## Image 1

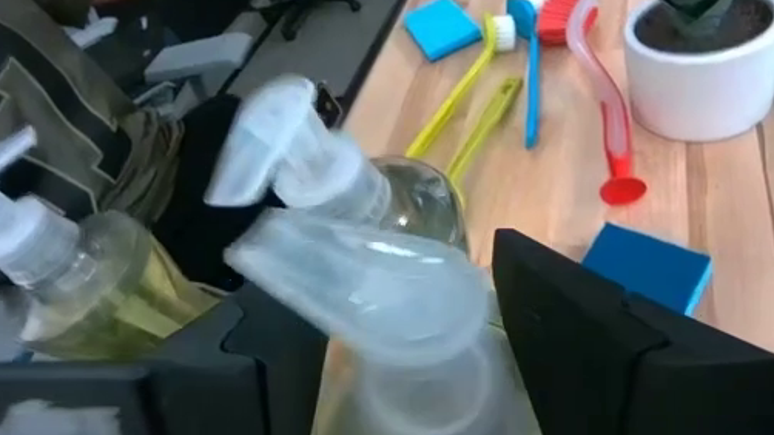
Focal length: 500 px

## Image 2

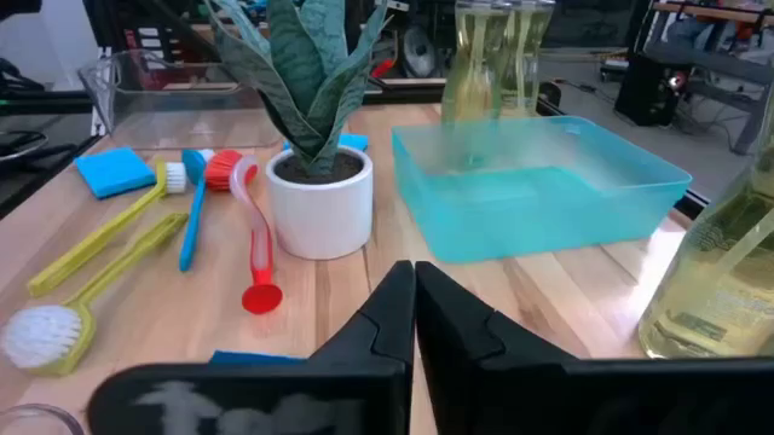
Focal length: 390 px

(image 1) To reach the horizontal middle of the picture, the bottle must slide right.
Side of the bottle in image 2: right.
